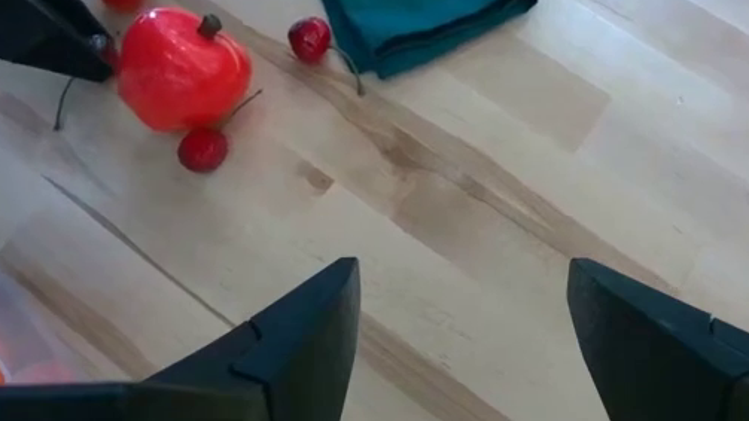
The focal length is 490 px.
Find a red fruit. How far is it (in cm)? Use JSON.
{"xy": [180, 67], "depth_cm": 21.7}
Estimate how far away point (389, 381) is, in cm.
22.7
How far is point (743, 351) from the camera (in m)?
0.07
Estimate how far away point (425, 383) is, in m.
0.23
